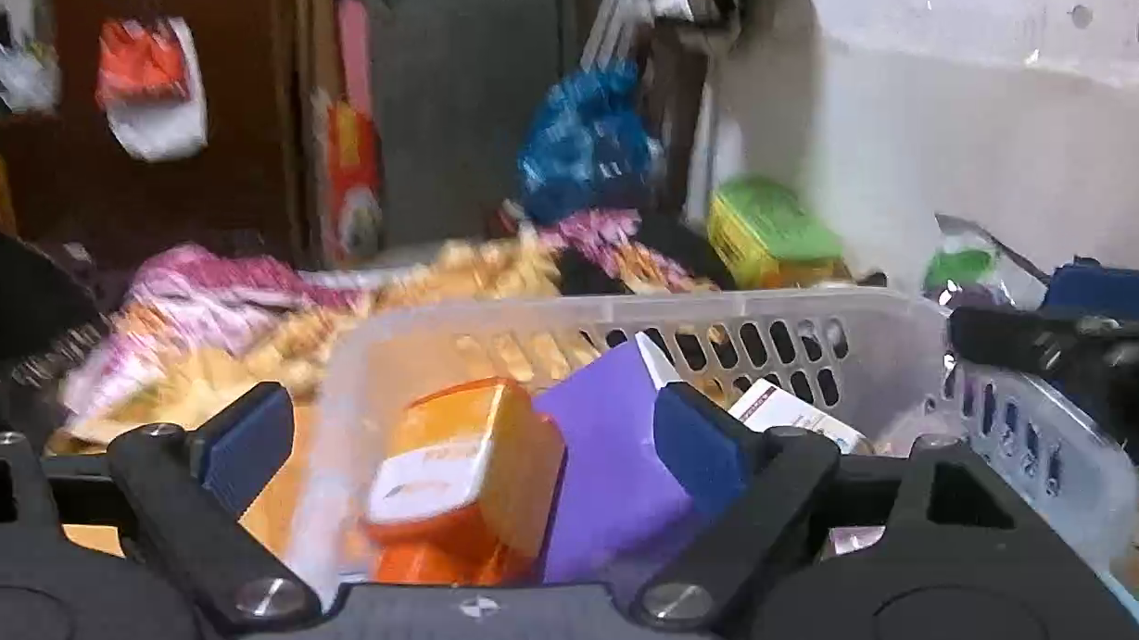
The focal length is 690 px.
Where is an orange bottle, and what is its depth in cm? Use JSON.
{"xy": [459, 508], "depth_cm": 17.7}
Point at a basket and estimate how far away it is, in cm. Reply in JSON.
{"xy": [866, 354], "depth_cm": 30.4}
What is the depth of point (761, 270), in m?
1.111
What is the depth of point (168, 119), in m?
2.104
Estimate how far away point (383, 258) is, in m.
2.627
